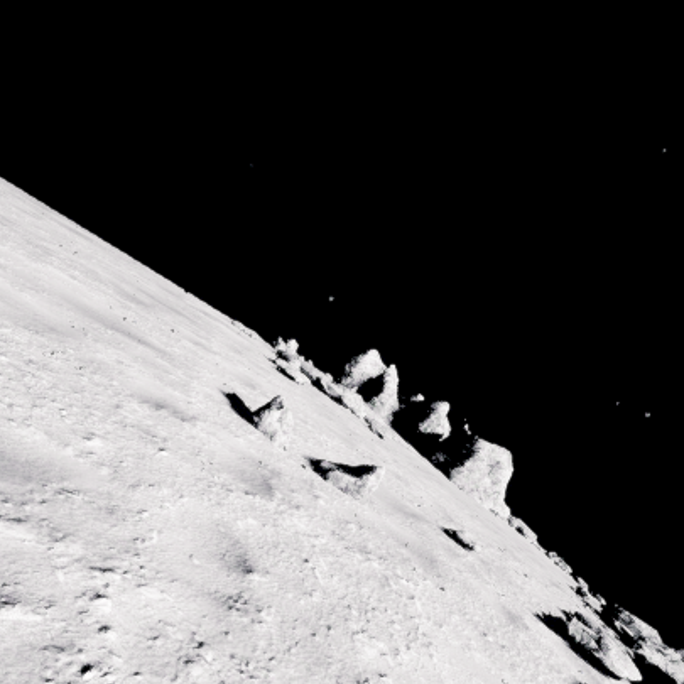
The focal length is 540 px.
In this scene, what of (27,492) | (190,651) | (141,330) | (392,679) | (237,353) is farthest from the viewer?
(237,353)

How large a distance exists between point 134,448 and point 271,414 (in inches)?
105

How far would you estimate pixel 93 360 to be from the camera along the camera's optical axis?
15.4ft

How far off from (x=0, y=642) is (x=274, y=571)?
1.64 meters

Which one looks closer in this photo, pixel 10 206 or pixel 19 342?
pixel 19 342

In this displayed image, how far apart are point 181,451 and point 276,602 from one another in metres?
1.58

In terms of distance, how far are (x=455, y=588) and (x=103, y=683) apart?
413 centimetres

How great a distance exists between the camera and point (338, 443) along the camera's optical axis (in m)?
8.84

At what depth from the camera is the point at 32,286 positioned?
5776 mm

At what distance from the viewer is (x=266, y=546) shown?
3.25 metres

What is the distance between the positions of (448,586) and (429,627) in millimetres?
1391

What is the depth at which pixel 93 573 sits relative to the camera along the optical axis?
6.74 ft

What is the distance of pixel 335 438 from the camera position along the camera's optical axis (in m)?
9.11

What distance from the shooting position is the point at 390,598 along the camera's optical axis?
3.68m

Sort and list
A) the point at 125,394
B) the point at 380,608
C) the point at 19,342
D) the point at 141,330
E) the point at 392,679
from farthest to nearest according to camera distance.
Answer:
the point at 141,330, the point at 125,394, the point at 19,342, the point at 380,608, the point at 392,679

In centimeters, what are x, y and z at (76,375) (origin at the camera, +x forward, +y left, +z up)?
(408, 189, -29)

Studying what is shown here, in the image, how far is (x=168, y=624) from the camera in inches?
79.3

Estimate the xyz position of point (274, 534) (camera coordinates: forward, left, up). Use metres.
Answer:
(3.51, 0.45, -1.30)

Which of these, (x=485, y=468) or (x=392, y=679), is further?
(x=485, y=468)

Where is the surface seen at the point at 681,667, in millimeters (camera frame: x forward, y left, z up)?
(9635, -6920, -6652)

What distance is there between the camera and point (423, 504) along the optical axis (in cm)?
862

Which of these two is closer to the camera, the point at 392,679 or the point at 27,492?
the point at 27,492

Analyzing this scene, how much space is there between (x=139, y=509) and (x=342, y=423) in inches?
357
